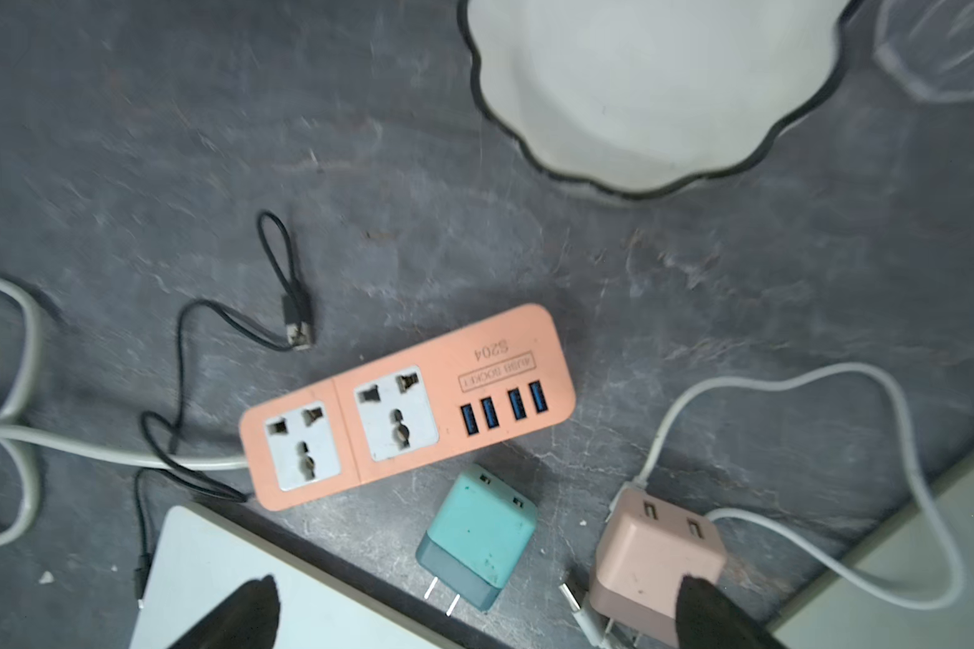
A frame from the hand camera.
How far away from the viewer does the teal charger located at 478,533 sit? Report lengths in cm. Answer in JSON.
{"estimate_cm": 19}
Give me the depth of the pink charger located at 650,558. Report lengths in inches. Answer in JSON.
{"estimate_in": 7}
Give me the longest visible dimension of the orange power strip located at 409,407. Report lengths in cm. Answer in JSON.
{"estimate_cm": 16}
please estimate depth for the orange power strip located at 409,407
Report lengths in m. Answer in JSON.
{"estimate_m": 0.19}
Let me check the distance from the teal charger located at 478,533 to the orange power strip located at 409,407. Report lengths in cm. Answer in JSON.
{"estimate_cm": 6}
